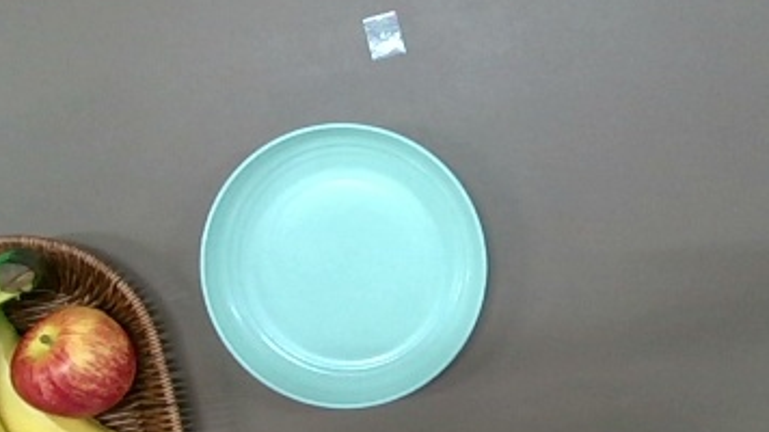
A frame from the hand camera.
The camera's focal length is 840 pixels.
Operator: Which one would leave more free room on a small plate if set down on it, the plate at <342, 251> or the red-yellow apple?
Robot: the red-yellow apple
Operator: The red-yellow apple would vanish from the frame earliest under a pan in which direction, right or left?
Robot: right
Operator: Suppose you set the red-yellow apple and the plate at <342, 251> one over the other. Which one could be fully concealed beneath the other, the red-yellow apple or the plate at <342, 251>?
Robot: the red-yellow apple
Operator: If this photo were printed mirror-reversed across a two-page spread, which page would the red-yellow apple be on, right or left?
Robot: right
